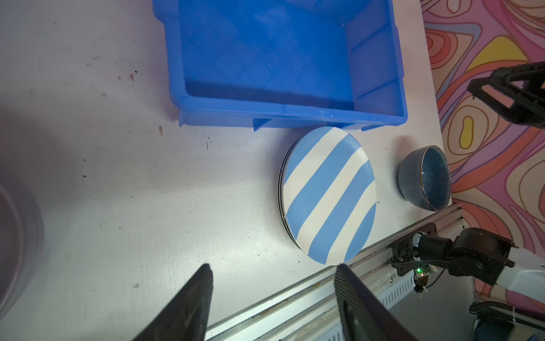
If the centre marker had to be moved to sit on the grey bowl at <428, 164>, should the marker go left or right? Right.
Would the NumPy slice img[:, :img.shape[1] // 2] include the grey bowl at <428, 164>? No.
